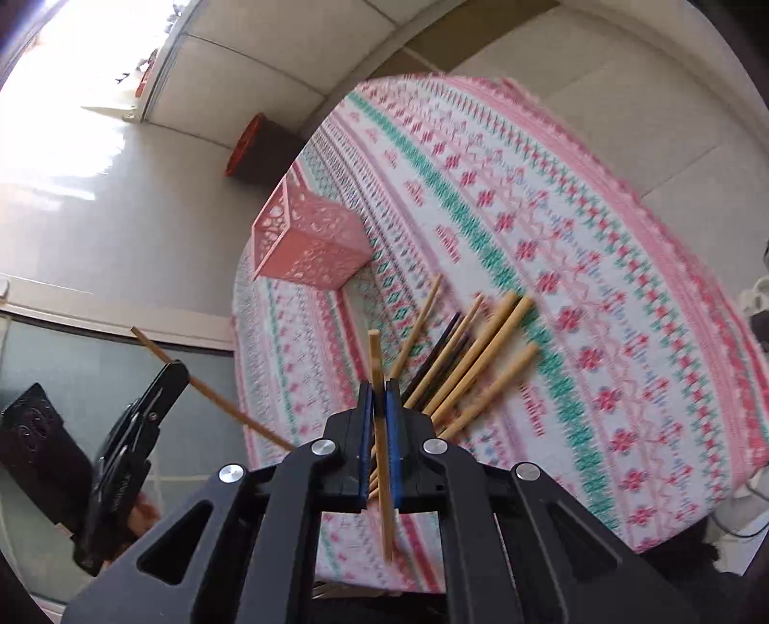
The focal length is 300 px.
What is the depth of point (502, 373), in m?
0.19
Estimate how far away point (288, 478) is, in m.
0.07
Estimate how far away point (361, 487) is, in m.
0.07
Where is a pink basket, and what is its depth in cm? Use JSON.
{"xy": [308, 239], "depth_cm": 25.1}
